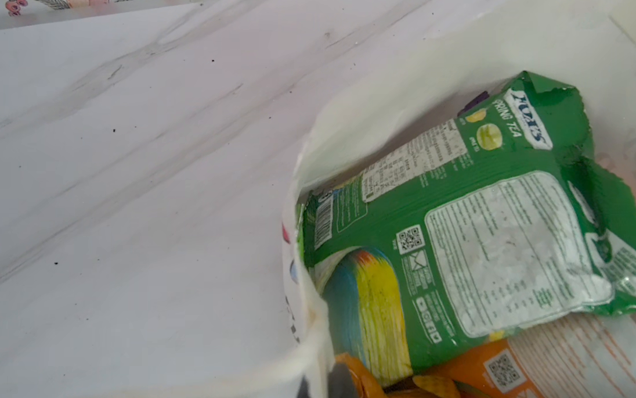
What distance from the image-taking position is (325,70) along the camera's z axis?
16.87 inches

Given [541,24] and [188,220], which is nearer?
[541,24]

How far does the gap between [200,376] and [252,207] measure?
0.441 ft

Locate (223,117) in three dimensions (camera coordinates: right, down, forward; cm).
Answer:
(-9.7, -8.0, 40.1)

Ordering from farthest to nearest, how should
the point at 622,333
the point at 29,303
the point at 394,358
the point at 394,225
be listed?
the point at 29,303
the point at 394,225
the point at 394,358
the point at 622,333

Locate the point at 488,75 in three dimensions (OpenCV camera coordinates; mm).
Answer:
(97, -66, 216)

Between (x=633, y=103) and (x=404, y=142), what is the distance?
11.5 centimetres

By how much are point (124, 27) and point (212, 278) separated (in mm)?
295

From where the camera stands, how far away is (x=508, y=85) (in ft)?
0.685

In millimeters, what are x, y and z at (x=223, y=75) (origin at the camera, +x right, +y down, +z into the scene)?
(-104, -127, 421)

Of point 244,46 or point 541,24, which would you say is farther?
point 244,46

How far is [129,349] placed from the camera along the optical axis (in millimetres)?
321

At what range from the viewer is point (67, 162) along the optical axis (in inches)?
14.82

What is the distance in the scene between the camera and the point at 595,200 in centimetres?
16.0

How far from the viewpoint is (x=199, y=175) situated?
37.6 cm

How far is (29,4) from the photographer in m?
0.456

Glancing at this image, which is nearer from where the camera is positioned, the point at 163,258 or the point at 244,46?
the point at 163,258

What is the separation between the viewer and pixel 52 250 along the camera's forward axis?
34.6 centimetres

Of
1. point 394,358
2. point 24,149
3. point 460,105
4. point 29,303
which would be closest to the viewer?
point 394,358

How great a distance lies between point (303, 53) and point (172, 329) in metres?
0.293

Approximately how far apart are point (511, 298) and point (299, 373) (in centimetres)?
21.3

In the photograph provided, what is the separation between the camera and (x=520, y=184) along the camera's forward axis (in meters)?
0.169

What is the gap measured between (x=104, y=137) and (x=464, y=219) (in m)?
0.355
